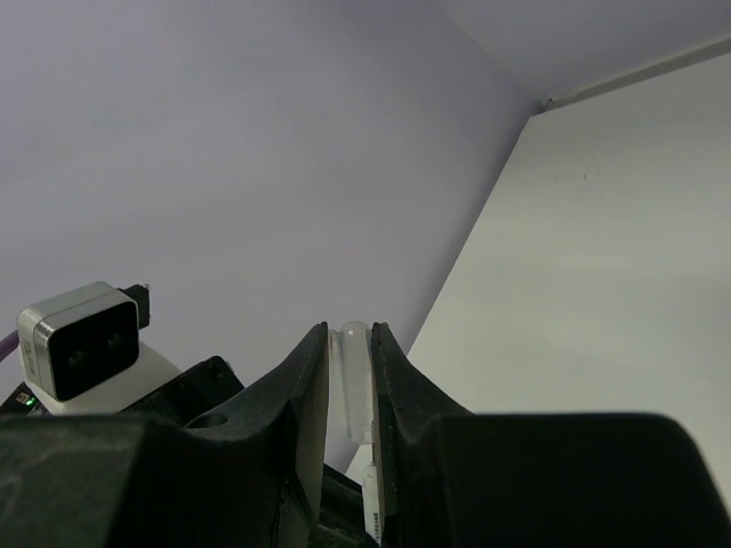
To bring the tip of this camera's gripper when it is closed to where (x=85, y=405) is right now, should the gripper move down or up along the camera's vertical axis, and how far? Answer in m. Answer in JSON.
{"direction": "down", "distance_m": 0.039}

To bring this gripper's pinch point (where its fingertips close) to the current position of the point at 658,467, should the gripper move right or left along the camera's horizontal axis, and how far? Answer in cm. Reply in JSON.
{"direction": "right", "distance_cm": 2.6}

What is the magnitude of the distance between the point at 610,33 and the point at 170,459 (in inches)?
27.54

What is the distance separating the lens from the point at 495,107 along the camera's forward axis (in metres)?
0.716

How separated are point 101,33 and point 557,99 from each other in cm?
64.4

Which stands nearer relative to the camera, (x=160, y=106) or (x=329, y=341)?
(x=329, y=341)

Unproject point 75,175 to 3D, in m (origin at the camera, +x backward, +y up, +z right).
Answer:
(-0.523, 0.120, -0.342)

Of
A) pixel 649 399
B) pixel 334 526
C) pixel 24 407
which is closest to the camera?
pixel 334 526

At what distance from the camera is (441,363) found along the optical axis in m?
0.600

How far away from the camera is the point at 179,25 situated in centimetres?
55.2

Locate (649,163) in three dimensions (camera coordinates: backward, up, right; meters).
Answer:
(-0.471, 0.120, 0.297)

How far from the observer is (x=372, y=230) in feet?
2.179

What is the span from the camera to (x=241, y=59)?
58.1cm

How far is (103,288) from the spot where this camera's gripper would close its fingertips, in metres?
0.139

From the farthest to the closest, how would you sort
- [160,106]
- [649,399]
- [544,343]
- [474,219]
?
[474,219] → [160,106] → [544,343] → [649,399]

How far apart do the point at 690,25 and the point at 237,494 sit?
26.31 inches

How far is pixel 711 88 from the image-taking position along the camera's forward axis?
45.3cm

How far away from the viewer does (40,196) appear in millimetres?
511

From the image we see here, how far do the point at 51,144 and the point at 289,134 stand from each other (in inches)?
10.93

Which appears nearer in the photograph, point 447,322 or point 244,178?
point 244,178

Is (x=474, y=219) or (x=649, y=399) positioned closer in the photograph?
(x=649, y=399)

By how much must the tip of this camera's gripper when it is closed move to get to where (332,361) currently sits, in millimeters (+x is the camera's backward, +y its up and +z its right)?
(-1, -9, -6)

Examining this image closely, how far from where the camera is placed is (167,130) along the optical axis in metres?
0.558

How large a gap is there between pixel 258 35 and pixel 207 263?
0.999 feet

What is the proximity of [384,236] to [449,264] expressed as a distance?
0.391 ft

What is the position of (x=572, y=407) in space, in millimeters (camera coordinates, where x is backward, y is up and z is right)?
(-406, -117, 185)

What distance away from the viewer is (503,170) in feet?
2.349
